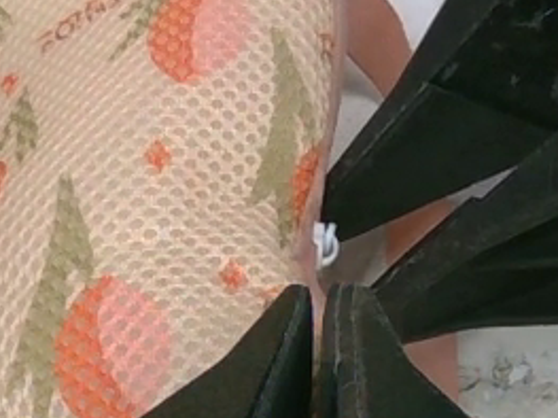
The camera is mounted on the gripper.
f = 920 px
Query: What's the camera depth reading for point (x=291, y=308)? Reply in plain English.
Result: It's 12.9 centimetres away.
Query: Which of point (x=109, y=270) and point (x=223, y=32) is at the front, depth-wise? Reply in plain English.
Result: I'd say point (x=109, y=270).
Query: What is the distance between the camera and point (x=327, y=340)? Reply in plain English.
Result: It's about 11.9 centimetres away.
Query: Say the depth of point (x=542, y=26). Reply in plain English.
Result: It's 17.9 centimetres away.
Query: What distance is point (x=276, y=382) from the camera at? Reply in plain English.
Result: 10.2 centimetres, roughly.
